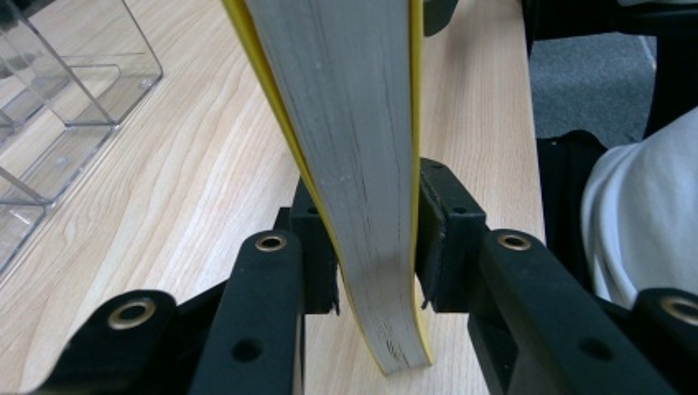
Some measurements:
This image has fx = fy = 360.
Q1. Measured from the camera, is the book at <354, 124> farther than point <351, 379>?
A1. No

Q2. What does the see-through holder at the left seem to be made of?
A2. Clear plastic, probably acrylic

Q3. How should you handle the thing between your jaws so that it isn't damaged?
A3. Keep a firm but gentle grip on both covers so it doesn't slip or get its pages bent.

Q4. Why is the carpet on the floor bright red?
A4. The carpet isn't red; it's a grey-blue colour.

